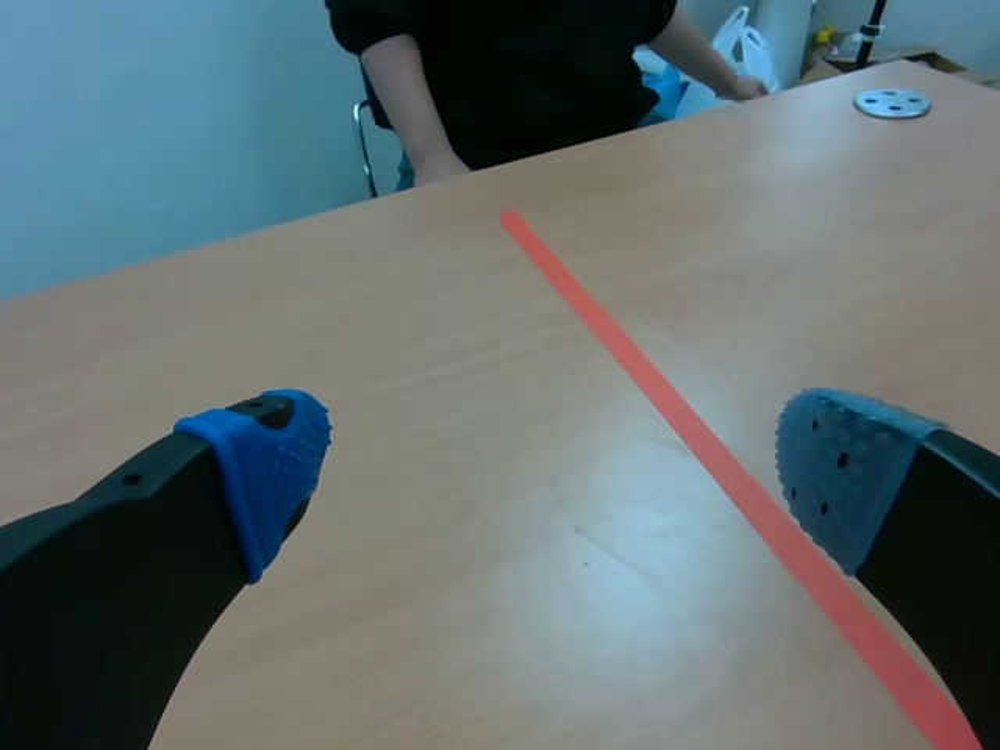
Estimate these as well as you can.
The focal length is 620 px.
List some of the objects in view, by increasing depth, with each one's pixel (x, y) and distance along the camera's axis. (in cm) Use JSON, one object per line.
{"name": "red tape strip", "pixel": [927, 707], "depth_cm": 26.0}
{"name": "round metal disc", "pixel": [888, 102], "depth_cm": 67.6}
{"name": "white plastic bag", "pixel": [741, 44], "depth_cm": 179.4}
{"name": "cardboard box", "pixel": [830, 66], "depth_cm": 197.3}

